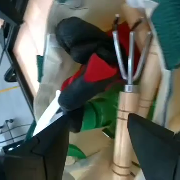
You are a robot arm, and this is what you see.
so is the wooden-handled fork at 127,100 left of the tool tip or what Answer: No.
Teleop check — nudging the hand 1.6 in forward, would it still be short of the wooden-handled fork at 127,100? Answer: No.
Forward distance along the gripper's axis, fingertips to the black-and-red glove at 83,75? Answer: 27 mm.
